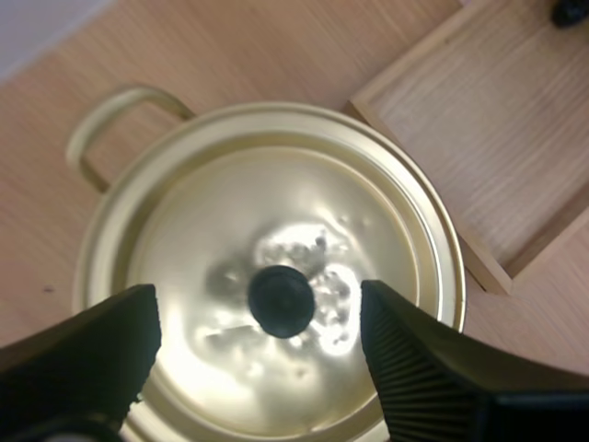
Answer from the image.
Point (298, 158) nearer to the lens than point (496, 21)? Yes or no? yes
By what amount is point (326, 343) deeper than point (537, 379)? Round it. around 10 centimetres
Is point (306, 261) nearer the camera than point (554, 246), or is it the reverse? point (306, 261)
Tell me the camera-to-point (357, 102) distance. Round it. around 22 centimetres
